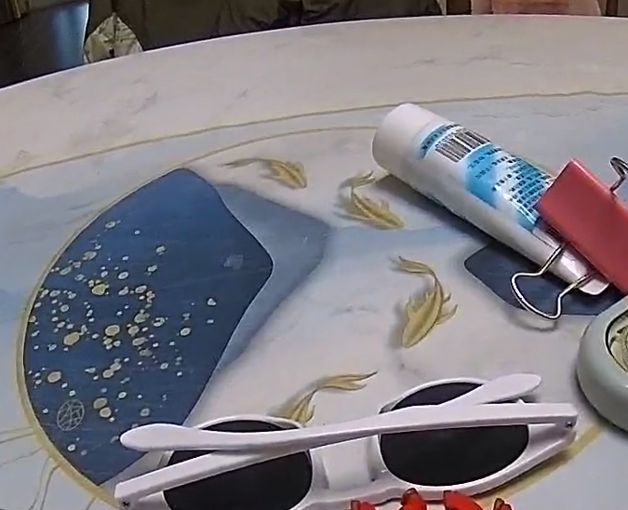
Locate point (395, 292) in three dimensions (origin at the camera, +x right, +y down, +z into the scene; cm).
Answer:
(2.9, 1.3, 24.9)

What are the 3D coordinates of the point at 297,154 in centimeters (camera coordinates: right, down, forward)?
(-0.9, -5.0, 34.8)

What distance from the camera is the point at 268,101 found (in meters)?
0.410

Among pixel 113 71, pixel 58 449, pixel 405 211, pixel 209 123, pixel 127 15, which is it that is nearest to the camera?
pixel 58 449

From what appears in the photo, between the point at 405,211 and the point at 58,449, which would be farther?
the point at 405,211

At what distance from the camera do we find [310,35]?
0.519 m

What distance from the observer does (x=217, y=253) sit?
0.283 meters

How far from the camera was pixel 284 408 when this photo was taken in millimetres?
209

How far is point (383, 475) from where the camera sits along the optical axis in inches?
7.02

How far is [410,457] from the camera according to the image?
17.9 centimetres

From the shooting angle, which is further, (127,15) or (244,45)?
(127,15)

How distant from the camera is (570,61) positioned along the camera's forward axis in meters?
0.448

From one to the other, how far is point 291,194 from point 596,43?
305 millimetres

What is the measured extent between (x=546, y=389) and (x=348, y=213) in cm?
12.4

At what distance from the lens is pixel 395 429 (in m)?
0.166

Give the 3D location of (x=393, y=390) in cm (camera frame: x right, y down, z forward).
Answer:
(2.4, 4.1, 21.0)

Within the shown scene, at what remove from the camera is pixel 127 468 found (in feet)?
0.642

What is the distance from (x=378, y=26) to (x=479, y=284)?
1.105 ft

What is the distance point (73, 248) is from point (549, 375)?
21.0cm

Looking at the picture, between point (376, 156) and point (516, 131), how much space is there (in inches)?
3.71

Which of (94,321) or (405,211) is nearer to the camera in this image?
(94,321)

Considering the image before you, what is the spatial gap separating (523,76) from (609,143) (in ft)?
0.337

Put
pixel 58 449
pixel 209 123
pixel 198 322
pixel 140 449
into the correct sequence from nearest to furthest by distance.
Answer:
pixel 140 449, pixel 58 449, pixel 198 322, pixel 209 123
